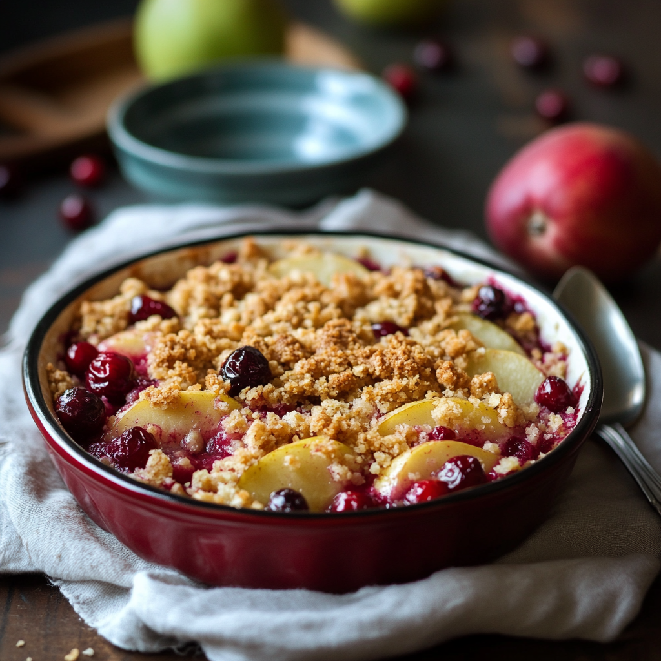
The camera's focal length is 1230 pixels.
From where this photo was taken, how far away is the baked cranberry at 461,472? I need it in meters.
approximately 0.378 meters
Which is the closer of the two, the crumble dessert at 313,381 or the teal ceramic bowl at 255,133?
the crumble dessert
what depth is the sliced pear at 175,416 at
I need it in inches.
approximately 16.0 inches
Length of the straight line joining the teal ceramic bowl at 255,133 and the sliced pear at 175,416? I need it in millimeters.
approximately 317 millimeters
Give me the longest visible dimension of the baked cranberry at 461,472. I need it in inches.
approximately 0.6 inches
